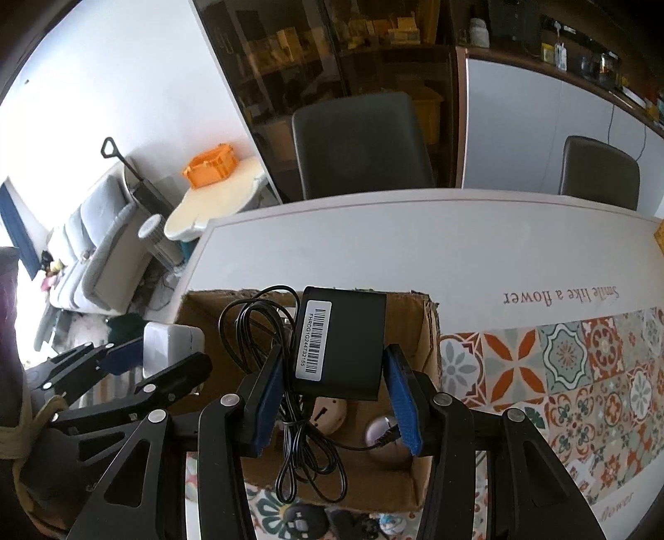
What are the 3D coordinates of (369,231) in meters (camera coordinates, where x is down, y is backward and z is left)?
(-0.094, -0.434, -0.057)

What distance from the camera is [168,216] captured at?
1.517m

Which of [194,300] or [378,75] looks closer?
[194,300]

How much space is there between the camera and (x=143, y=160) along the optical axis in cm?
130.4

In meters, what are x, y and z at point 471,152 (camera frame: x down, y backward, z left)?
(-0.494, -0.759, -0.501)

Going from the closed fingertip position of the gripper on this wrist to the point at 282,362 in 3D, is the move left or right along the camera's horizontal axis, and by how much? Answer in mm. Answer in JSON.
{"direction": "left", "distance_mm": 24}

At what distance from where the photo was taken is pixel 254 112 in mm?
841

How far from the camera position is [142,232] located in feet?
3.774

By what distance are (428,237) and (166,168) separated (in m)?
1.846

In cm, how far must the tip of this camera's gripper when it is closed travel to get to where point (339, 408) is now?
15.6

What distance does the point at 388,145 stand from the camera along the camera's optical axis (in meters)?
0.660

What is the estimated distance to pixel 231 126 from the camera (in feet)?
3.851

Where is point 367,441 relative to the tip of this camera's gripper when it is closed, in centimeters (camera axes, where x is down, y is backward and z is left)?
(12.2, -9.7, -3.1)

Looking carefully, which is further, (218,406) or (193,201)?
(193,201)

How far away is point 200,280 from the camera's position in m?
0.470

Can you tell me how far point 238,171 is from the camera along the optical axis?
4.099ft

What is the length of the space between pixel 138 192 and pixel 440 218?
1.776 m

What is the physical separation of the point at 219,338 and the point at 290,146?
103.3cm

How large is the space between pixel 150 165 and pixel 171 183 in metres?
0.239

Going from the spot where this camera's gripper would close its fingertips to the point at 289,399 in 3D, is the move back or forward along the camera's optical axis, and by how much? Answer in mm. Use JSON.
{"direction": "back", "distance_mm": 19}

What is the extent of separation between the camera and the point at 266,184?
1212 mm

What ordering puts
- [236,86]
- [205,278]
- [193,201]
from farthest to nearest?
[193,201]
[236,86]
[205,278]

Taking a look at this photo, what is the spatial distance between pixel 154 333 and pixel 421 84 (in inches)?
44.86

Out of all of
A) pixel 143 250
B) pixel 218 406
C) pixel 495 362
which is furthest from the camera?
pixel 143 250

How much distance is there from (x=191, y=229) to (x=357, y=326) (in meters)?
1.211

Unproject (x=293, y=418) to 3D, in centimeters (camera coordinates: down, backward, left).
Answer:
(6.4, -11.0, 2.1)

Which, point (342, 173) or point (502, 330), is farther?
point (342, 173)
